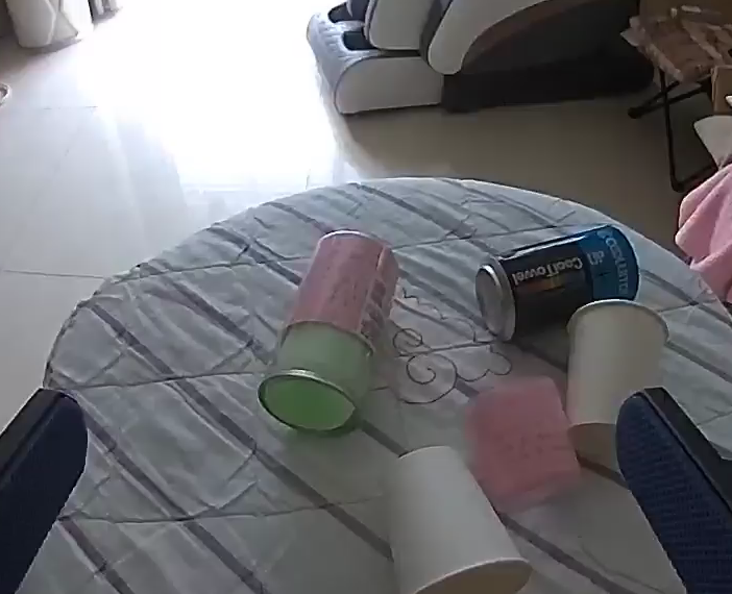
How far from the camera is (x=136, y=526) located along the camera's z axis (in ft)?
1.176

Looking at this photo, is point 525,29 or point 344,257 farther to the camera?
point 525,29

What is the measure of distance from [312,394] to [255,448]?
5.9 centimetres

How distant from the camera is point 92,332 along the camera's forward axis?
45.9cm

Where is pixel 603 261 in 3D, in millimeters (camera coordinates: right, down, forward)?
(168, -22, 434)

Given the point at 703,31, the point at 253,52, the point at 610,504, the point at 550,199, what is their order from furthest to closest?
the point at 253,52 > the point at 703,31 > the point at 550,199 > the point at 610,504

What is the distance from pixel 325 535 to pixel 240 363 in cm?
14.0

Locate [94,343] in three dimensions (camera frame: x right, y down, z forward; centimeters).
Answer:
(-20.2, 3.9, 45.1)

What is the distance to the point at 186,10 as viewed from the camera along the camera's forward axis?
2417 millimetres

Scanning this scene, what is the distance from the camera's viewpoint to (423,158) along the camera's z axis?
1734 mm

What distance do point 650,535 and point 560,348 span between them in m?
0.156

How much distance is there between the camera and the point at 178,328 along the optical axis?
1.511 ft

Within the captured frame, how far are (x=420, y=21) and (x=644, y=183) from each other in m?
0.780

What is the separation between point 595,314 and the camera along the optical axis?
0.402m

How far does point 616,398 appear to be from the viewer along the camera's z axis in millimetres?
370

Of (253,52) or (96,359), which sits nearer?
(96,359)

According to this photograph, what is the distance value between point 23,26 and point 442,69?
1731 millimetres

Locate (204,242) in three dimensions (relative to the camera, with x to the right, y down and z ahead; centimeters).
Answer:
(-13.4, -4.4, 52.4)

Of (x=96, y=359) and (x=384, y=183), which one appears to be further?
(x=384, y=183)

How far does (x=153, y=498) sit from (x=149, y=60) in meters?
2.099

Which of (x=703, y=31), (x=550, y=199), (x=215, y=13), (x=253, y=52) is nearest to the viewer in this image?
(x=550, y=199)

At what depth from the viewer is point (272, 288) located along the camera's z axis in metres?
0.491

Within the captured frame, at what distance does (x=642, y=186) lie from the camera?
1.662 meters
